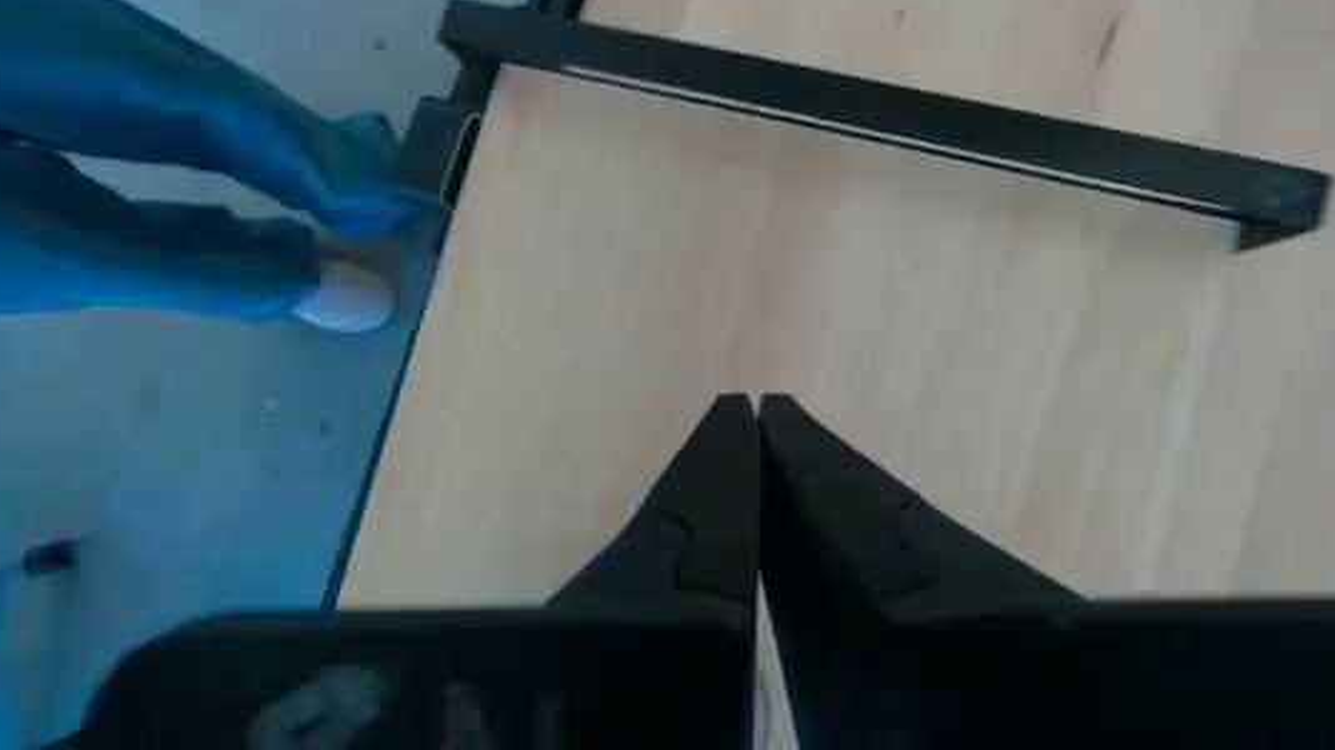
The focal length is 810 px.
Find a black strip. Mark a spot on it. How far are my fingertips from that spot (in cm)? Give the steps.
Where the fingertips would meet: pixel (754, 435), depth ≈ 10.9 cm
Black strip: pixel (1266, 196), depth ≈ 16.3 cm
Forward = object depth − fingertip depth = 16.3 − 10.9 = 5.4 cm
Right of the fingertips ≈ 11.0 cm
Down from the fingertips ≈ -3.9 cm
Distance = √(forward² + right² + down²) = √(5.4² + 11.0² + (-3.9)²) = 12.9 cm
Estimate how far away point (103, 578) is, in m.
1.289
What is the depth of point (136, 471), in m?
1.296
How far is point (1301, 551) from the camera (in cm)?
31.1
